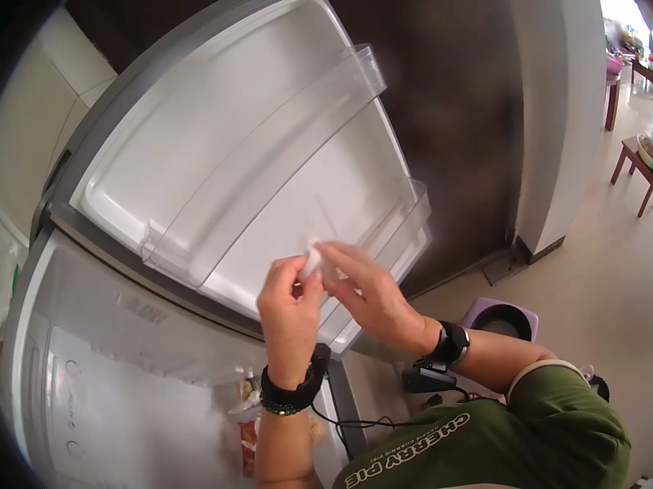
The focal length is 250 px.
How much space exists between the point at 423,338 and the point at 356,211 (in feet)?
1.009

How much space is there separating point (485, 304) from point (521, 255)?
2.059 ft

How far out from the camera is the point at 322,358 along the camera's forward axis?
28.7 centimetres

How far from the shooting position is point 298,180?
1.266ft

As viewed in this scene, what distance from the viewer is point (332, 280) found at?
272mm

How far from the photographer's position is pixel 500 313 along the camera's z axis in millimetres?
731

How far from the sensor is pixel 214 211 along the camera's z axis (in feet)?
0.984

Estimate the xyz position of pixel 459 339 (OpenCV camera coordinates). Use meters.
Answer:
(0.150, 0.109, 0.242)

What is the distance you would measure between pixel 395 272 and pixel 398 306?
1.519ft

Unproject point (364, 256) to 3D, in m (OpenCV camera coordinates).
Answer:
(0.042, 0.014, 0.279)

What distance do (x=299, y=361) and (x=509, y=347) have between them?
254 millimetres

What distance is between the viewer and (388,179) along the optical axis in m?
0.482

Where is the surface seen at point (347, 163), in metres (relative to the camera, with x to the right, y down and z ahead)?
(0.036, -0.143, 0.427)

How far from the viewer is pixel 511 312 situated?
28.13 inches

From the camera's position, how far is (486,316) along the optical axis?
0.725 m

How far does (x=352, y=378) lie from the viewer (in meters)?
0.673
